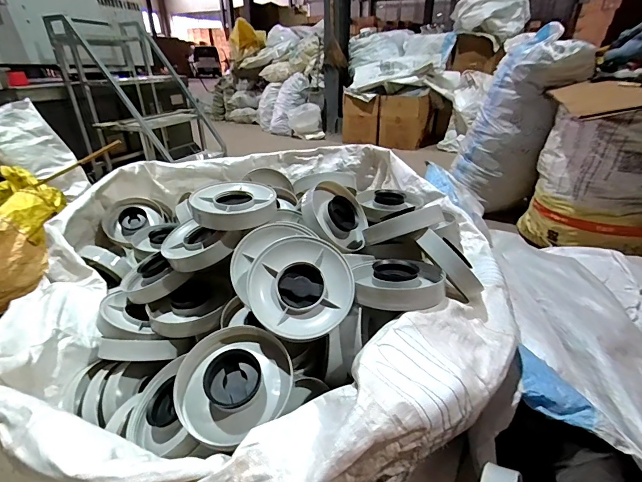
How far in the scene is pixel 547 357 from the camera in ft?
2.368

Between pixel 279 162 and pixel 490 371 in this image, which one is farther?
pixel 279 162

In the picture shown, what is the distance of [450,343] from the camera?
0.511 metres

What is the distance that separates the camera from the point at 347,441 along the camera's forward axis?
0.379 metres

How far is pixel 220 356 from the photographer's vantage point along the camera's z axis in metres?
0.483

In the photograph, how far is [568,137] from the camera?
173.3cm

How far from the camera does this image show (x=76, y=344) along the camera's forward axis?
632 mm

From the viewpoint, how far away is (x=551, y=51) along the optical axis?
1.907m

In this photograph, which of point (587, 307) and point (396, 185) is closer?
point (587, 307)

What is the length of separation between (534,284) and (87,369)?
3.423 feet

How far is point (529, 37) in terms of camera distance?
205.8 centimetres

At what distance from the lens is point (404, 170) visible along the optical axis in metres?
1.193

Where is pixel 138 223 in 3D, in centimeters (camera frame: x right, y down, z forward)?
(-54.1, -5.3, 104.5)

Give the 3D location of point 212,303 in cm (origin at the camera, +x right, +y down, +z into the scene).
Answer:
(-21.2, 12.2, 69.2)

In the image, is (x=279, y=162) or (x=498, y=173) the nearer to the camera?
(x=279, y=162)

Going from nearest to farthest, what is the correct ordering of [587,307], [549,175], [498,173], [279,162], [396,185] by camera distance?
1. [587,307]
2. [396,185]
3. [279,162]
4. [549,175]
5. [498,173]

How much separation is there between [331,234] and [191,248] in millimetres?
264

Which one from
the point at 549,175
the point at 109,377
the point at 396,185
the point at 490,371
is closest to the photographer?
the point at 490,371

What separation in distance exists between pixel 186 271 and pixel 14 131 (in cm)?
237.7

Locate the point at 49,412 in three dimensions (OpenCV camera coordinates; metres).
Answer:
(-0.332, 0.210, 0.432)

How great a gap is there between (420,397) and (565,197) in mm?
1727

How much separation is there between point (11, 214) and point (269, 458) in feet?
5.193

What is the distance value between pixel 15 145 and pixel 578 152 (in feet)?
10.496
